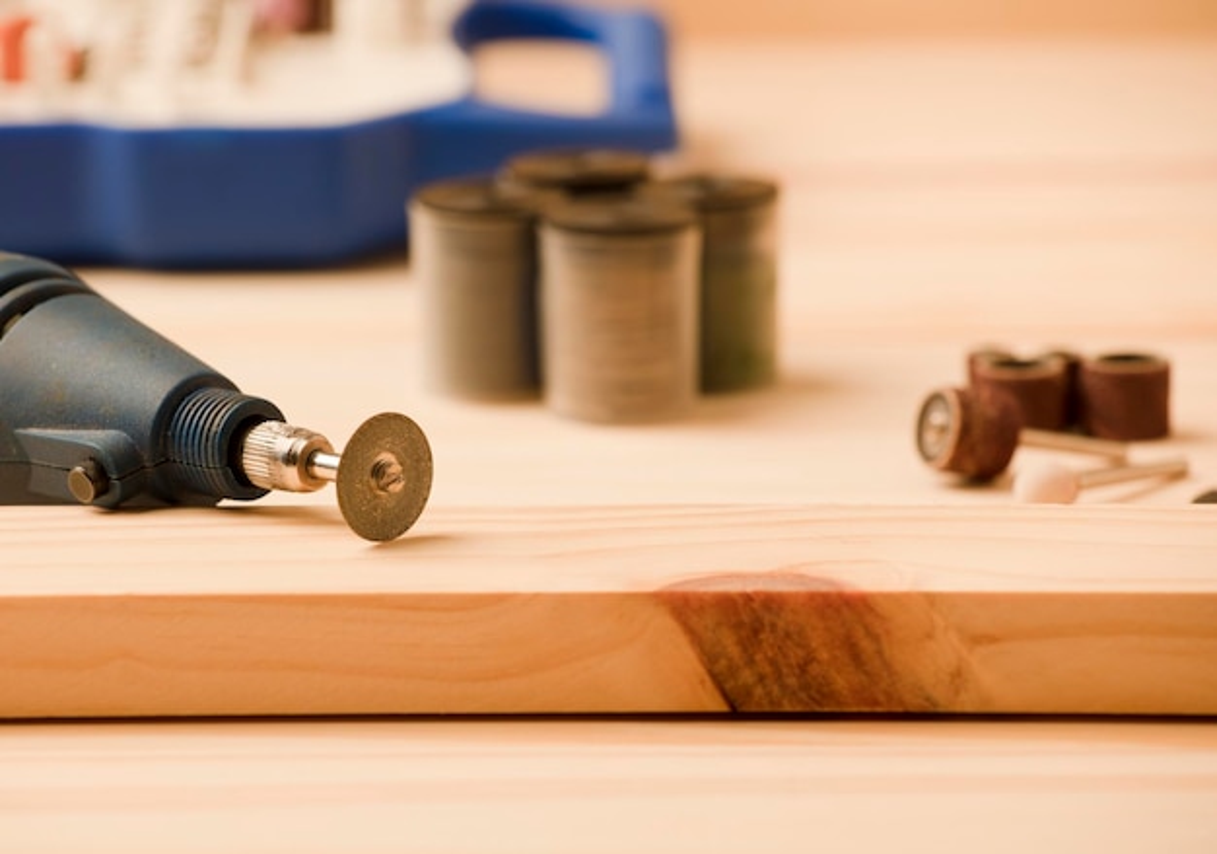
How much distance separates the camera from the ribbed black grip @ (214, 442)?
496 millimetres

How wide does the ribbed black grip @ (214, 442) measure?
19 millimetres

From this vantage point, how far off is the sanding drum mandrel @ (969, 430)?
556 millimetres

